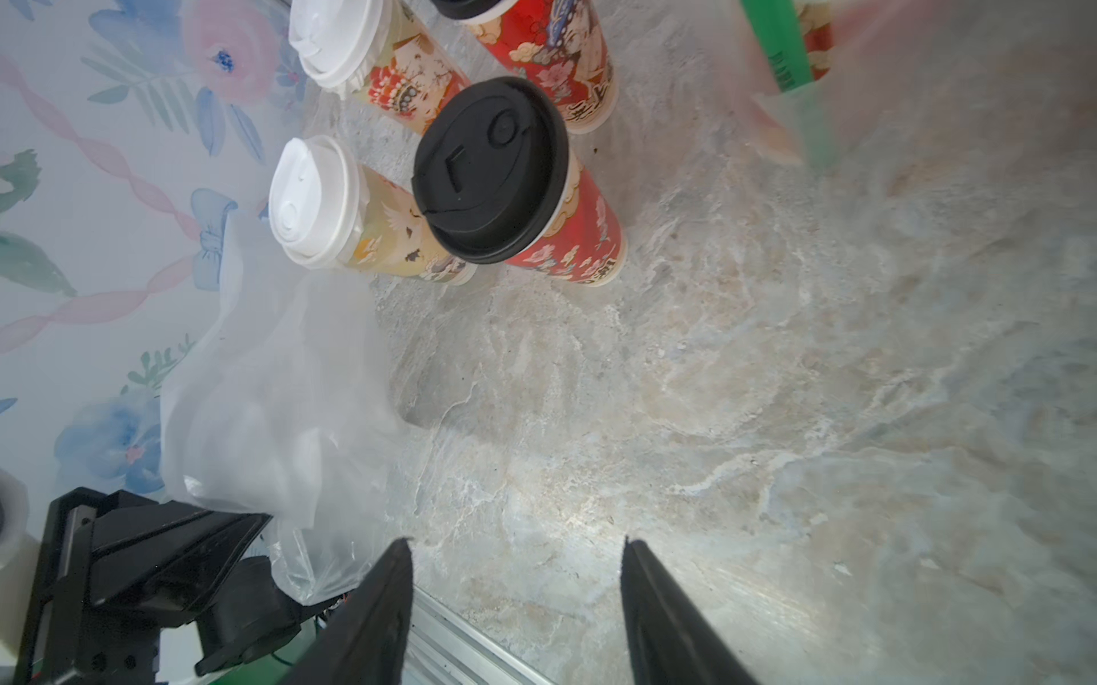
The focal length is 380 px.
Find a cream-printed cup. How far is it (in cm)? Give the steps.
Position in the image: (348, 220)
Edge pixels: (338, 266), (396, 185)
Span in the image = sqrt((396 - 338)^2 + (266 - 185)^2) = 100 px
True span ≈ 7.6 cm
Distance from the camera = focal length * true span / span in the image = 380 * 7.6 / 100 = 28.9 cm
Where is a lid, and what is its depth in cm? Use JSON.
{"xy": [489, 177], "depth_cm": 18.7}
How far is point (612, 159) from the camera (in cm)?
34.5
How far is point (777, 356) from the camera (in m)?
0.275
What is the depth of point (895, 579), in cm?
23.9
